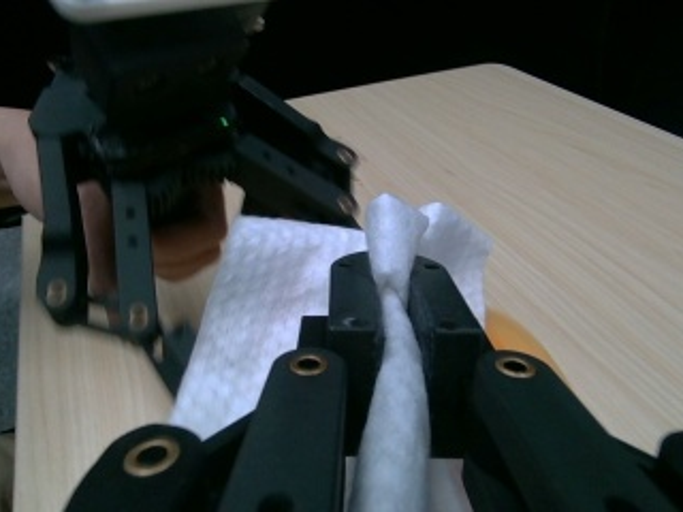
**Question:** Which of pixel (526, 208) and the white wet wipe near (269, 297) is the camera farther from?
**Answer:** pixel (526, 208)

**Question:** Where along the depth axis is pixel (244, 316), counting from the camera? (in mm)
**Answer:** 122 millimeters

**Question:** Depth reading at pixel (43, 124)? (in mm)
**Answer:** 144 millimeters

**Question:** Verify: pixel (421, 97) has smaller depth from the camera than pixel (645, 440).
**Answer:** no

